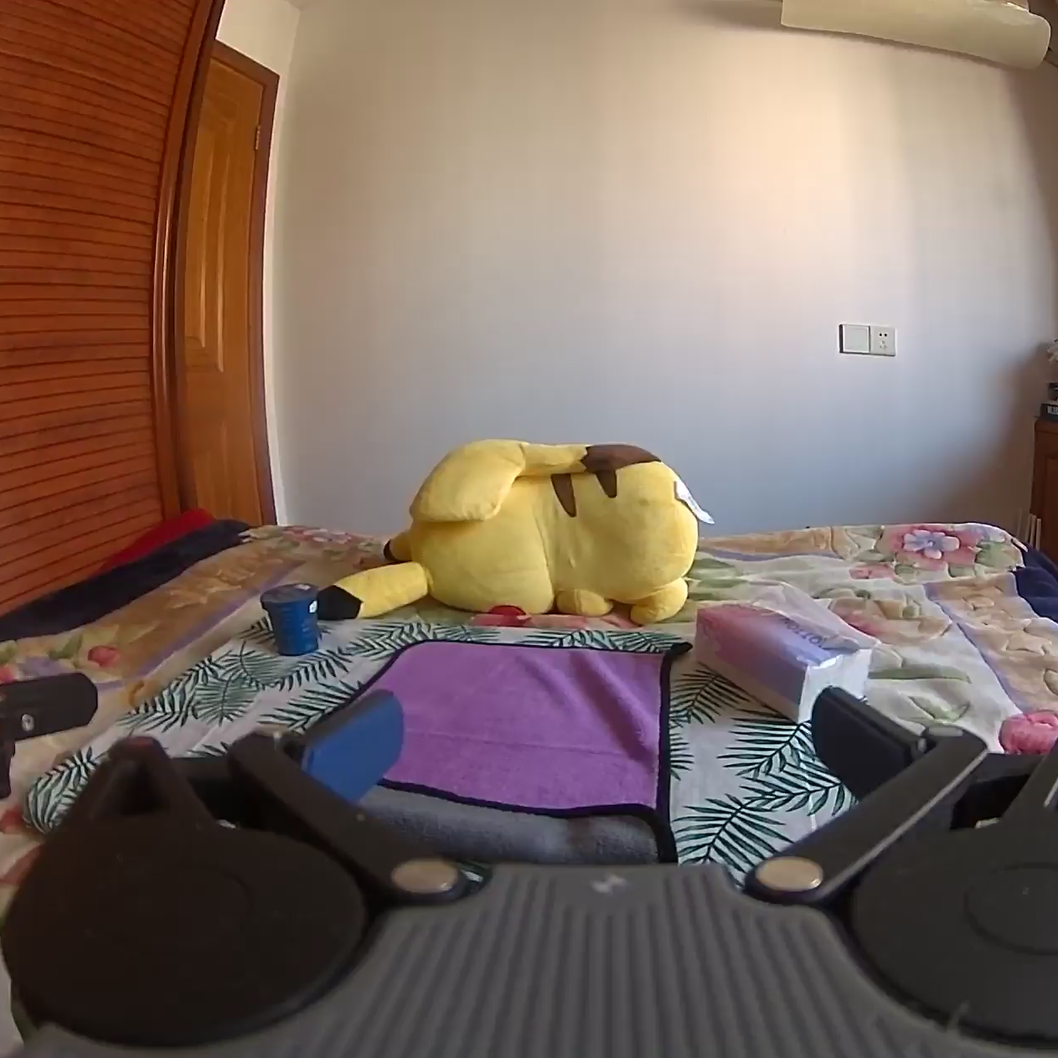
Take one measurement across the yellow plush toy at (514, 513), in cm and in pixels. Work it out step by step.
Physical span ≈ 20.9 cm
Edge pixels: (513, 605), (515, 441)
Apparent span = √((515 - 513)² + (605 - 441)²) = 164 px
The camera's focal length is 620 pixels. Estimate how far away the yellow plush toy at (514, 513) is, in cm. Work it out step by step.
Distance from the camera = focal length × physical span / apparent span = 620 × 20.9 / 164 = 79.0 cm
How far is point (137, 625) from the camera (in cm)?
61.3
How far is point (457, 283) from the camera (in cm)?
167.2
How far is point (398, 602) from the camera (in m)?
0.733
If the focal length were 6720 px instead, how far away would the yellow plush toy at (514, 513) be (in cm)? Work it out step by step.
Distance from the camera = focal length × physical span / apparent span = 6720 × 20.9 / 164 = 856.4 cm
